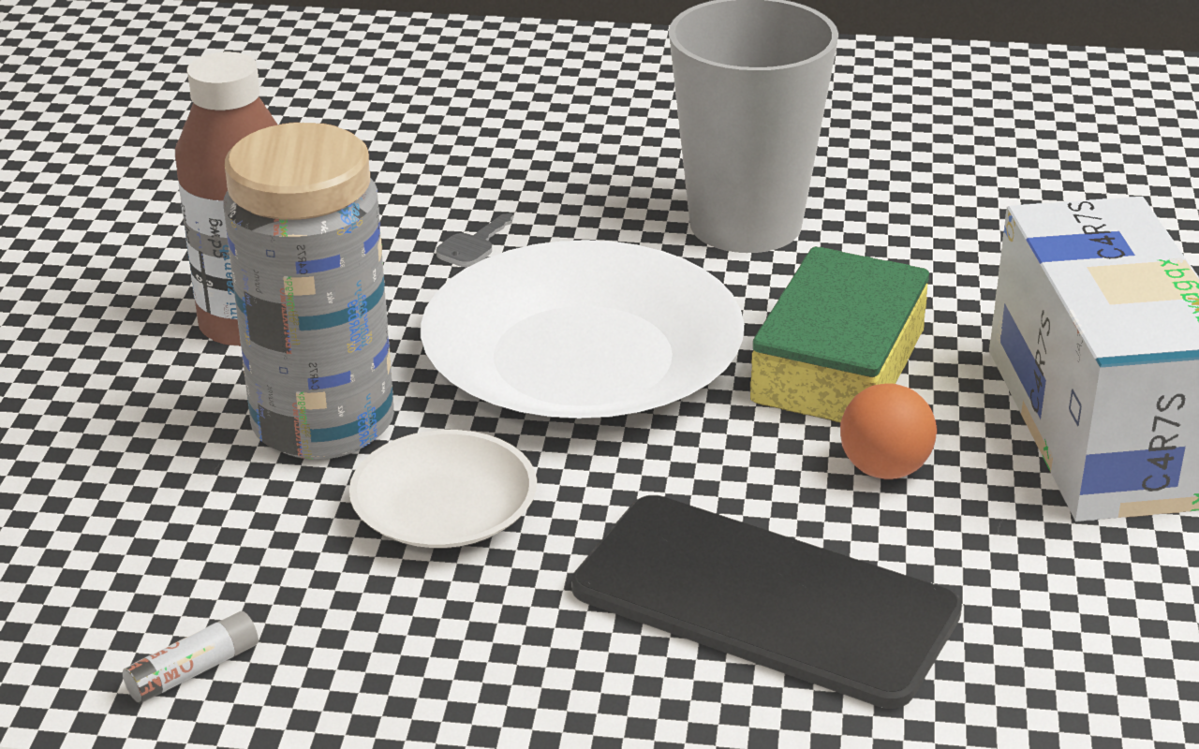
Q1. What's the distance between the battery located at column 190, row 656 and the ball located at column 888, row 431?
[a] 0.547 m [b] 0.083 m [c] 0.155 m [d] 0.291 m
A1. d

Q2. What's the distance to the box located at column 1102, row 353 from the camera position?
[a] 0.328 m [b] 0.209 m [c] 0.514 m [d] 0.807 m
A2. d

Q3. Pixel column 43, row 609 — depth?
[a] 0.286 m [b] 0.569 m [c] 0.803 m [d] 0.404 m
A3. c

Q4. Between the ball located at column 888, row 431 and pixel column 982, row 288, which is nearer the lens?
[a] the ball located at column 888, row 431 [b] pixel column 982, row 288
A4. a

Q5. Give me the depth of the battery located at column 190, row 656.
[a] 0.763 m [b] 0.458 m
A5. a

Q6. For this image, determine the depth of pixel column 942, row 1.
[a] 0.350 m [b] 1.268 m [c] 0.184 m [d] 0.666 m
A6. b

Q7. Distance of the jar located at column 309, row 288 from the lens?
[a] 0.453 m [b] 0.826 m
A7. b

